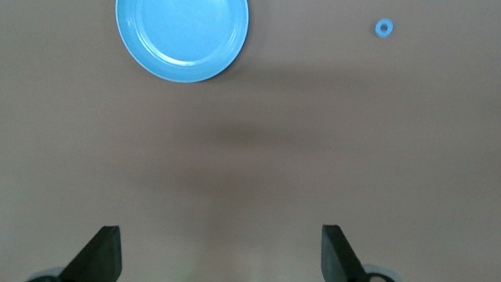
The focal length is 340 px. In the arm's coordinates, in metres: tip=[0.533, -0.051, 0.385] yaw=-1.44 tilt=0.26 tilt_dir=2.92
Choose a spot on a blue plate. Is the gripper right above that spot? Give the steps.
Blue plate: pixel (182, 12)
Where the gripper would land: (259, 62)
Offset right in the image ≈ -0.115 m
Offset up in the image ≈ 0.078 m
Image right, in the arm's axes = (cos(yaw), sin(yaw)) = (cos(-1.44), sin(-1.44)) = (0.130, -0.991)
Image up, in the arm's axes = (-sin(yaw), cos(yaw)) = (0.991, 0.130)
Move = offset right * image right + offset up * image up = -0.115 * (0.130, -0.991) + 0.078 * (0.991, 0.130) = (0.062, 0.124) m
Target = tip + move = (0.533, -0.051) + (0.062, 0.124) = (0.595, 0.073) m
Distance to move = sqrt(0.062^2 + 0.124^2) = 0.139 m
Lined up (within 0.02 m)? 0.139 >= 0.02, so no
